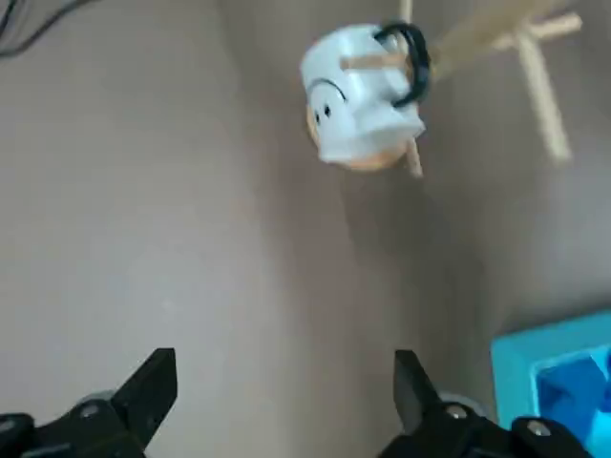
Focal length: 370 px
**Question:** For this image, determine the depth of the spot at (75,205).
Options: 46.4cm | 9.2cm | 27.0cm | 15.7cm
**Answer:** 46.4cm

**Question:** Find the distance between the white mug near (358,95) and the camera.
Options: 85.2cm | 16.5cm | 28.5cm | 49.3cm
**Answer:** 28.5cm

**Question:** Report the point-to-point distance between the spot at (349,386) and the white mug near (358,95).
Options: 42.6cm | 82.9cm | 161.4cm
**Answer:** 42.6cm

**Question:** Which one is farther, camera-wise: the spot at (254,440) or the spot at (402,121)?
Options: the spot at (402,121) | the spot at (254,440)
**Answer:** the spot at (254,440)

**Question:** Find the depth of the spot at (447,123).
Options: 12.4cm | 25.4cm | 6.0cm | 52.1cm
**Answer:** 52.1cm

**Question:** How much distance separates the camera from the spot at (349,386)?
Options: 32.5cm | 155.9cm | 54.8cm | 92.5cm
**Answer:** 54.8cm

